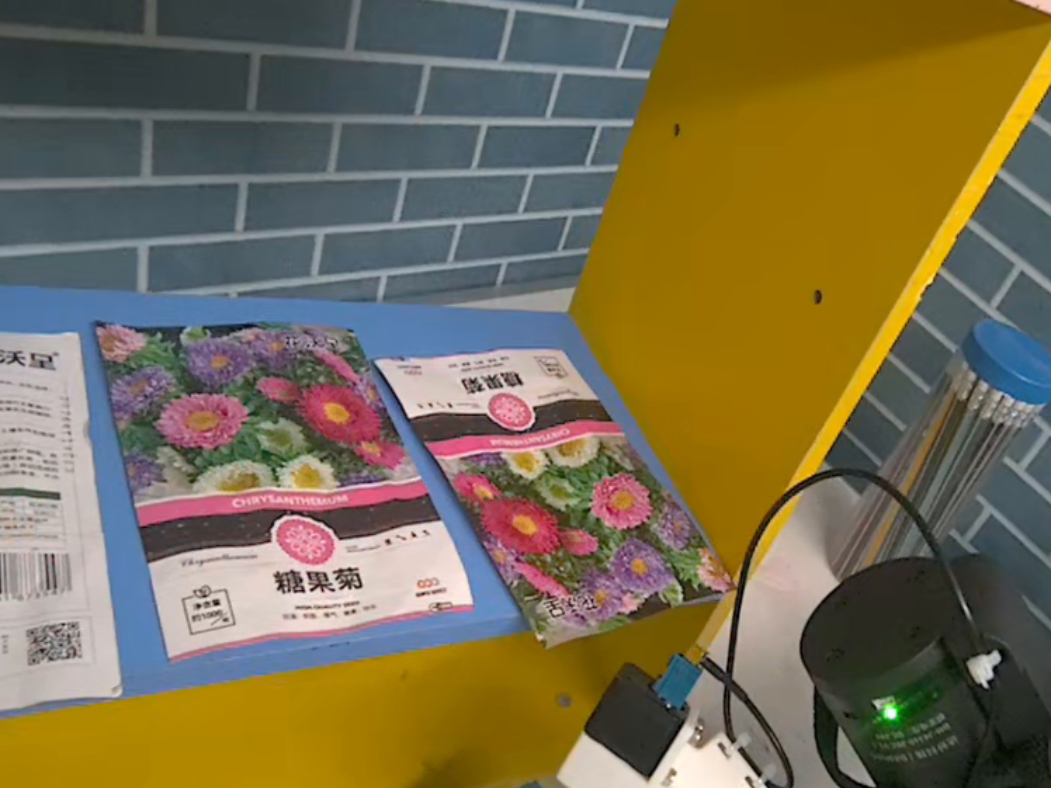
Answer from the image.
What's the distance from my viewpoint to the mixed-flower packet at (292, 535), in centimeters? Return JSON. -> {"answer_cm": 37.0}
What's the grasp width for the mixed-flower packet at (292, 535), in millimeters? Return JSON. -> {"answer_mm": 108}
